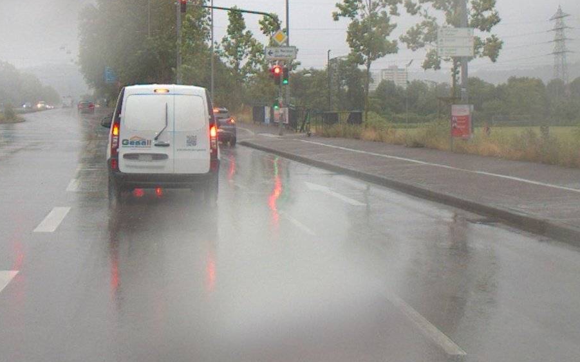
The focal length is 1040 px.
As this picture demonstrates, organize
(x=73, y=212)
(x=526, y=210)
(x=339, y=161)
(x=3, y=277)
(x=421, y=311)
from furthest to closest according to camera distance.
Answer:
(x=339, y=161) > (x=73, y=212) > (x=526, y=210) > (x=3, y=277) > (x=421, y=311)

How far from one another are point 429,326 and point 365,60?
37.6 m

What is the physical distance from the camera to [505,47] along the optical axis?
33.7m

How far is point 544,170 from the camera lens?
20.9 m

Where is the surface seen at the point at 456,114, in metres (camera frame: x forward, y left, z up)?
(29.07, -4.57, 1.78)

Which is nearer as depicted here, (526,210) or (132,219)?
(526,210)

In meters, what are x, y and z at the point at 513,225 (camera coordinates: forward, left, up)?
(14.19, -2.97, -0.55)

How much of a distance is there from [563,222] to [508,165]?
9.54 metres

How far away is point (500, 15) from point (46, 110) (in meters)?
21.8

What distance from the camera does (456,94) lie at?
3355 cm

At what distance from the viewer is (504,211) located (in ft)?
48.7

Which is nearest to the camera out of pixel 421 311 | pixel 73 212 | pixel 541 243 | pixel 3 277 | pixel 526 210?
pixel 421 311

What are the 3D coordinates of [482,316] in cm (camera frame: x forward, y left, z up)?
(792, -142, -95)

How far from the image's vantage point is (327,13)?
50.2 metres

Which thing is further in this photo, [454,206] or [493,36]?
[493,36]

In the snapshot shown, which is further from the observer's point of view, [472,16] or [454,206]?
[472,16]

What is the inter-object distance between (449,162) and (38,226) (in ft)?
44.3

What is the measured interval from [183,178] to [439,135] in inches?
663

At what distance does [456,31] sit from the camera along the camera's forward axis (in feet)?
94.6

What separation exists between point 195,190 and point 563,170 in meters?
8.27

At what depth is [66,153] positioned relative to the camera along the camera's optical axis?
15398 millimetres

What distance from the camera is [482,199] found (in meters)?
16.0

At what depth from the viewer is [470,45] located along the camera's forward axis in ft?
94.8
